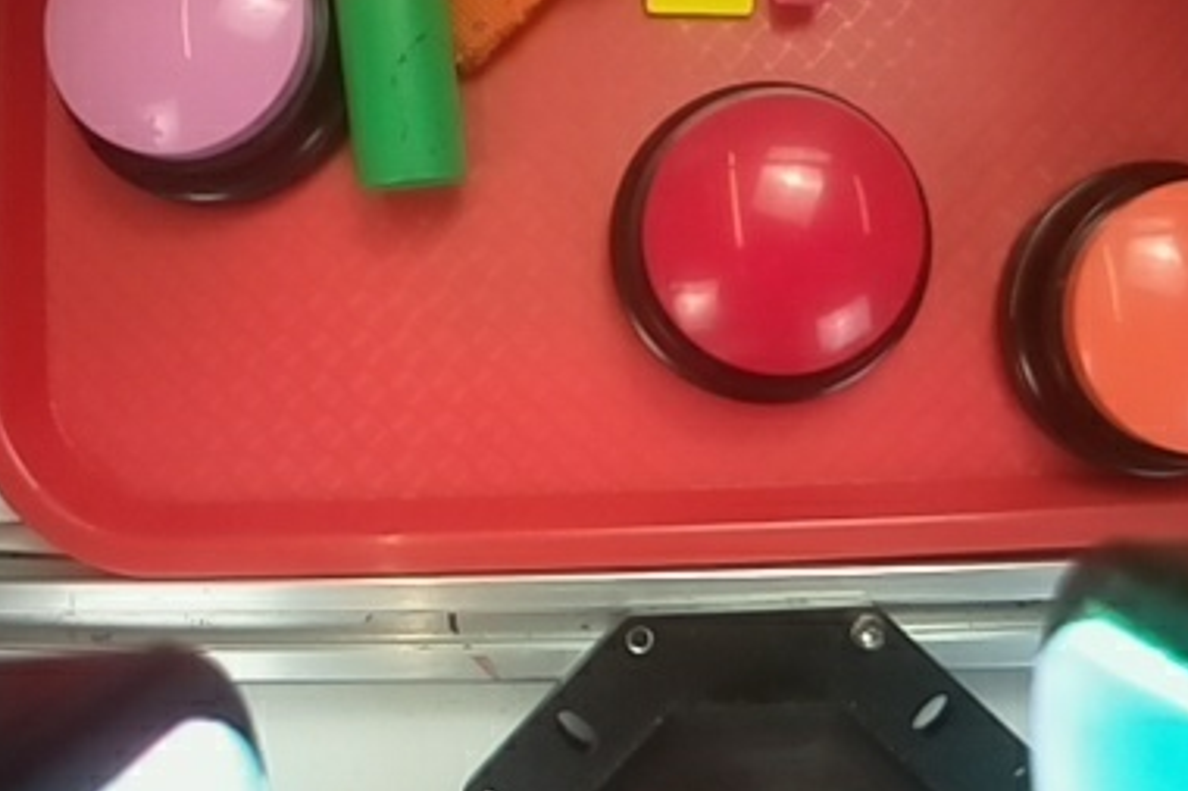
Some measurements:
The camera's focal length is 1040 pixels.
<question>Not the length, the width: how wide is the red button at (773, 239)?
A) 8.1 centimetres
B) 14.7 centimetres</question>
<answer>A) 8.1 centimetres</answer>
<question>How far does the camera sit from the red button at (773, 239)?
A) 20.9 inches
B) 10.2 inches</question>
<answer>B) 10.2 inches</answer>
